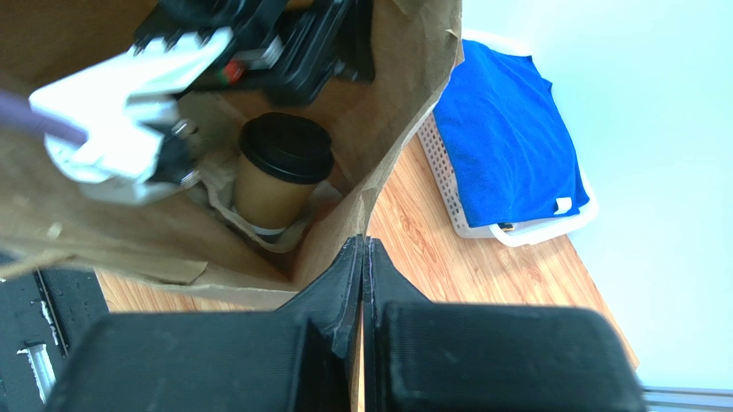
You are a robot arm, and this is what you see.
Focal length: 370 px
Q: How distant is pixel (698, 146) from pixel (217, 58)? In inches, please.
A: 25.6 in
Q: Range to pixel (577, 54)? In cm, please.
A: 59.7 cm
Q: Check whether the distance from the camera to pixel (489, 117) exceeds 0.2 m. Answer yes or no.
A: Yes
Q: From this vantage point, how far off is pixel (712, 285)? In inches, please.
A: 21.8 in
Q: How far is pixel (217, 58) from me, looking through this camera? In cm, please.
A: 15.1 cm
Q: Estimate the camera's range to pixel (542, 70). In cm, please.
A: 64.8 cm
